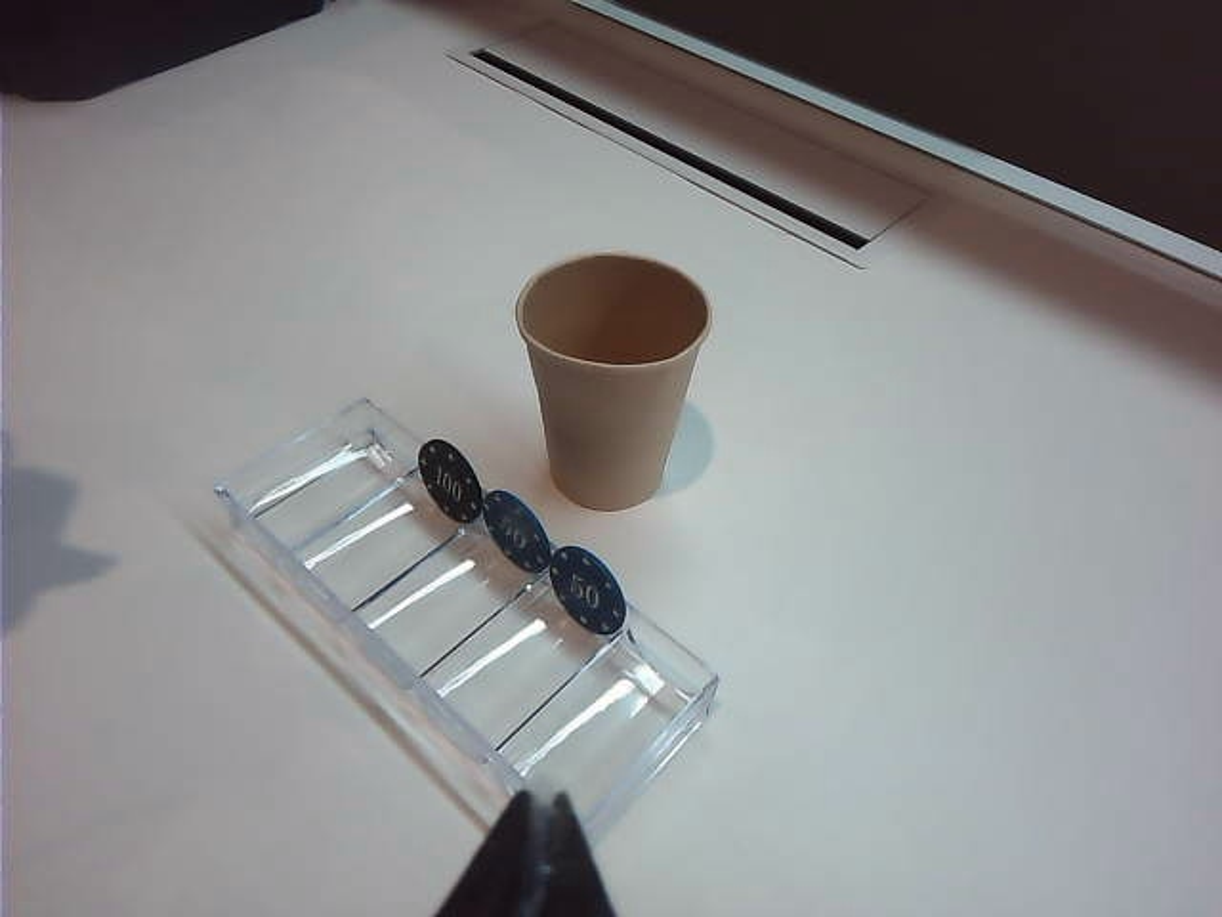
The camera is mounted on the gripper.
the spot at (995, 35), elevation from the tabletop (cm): 9.5
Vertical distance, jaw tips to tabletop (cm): 20.5
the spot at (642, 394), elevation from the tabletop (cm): 7.7
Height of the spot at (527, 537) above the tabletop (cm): 2.6
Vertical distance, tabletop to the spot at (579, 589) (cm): 2.0
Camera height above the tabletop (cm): 30.1
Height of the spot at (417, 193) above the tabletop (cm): 0.0
